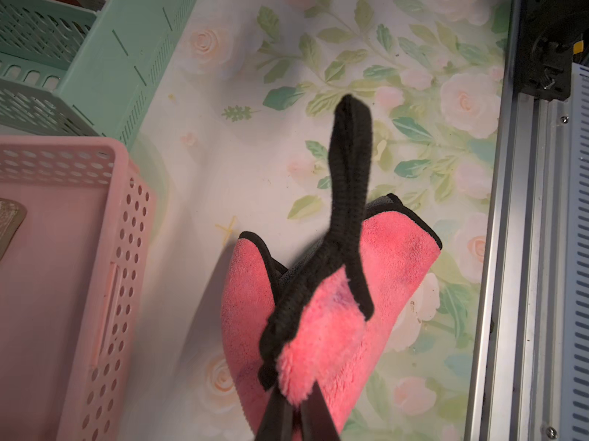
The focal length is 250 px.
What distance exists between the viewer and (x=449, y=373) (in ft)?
0.806

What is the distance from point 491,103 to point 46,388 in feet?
1.896

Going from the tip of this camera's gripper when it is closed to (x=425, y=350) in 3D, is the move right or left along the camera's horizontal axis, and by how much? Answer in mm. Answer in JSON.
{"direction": "right", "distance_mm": 134}

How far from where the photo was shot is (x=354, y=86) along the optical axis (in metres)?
0.321

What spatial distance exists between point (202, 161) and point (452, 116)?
0.318 meters

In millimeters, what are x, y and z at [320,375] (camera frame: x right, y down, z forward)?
(9, 48, 80)

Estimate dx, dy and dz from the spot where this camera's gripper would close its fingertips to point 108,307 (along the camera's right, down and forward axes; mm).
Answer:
(-138, 6, 87)

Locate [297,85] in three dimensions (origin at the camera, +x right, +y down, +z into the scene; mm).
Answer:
(4, -158, 317)

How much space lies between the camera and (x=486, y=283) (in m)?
0.271

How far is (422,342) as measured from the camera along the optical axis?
251 millimetres

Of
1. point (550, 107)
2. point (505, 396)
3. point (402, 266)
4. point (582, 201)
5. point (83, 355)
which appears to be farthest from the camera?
point (550, 107)

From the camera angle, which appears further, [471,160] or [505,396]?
[471,160]

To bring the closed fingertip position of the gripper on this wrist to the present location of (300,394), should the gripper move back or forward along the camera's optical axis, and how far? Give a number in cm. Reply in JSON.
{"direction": "back", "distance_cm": 2.2}

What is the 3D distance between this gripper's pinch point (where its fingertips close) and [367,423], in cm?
20.1

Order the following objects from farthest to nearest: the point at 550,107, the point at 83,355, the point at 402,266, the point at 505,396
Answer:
the point at 550,107, the point at 505,396, the point at 402,266, the point at 83,355

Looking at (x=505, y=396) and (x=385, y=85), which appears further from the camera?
(x=385, y=85)

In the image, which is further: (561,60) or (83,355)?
(561,60)

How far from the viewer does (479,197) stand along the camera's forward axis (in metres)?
0.295

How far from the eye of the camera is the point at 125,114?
0.262m

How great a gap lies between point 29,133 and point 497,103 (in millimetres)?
564

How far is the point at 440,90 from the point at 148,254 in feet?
1.316

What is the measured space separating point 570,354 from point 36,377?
0.536 m

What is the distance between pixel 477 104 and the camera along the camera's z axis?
1.073 feet

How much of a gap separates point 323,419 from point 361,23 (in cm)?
42.2

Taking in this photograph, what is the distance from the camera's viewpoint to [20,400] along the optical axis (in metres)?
0.219

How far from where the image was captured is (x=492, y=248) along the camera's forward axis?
28.0 centimetres

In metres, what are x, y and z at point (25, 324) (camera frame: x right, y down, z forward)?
(-0.255, 0.093, 0.234)
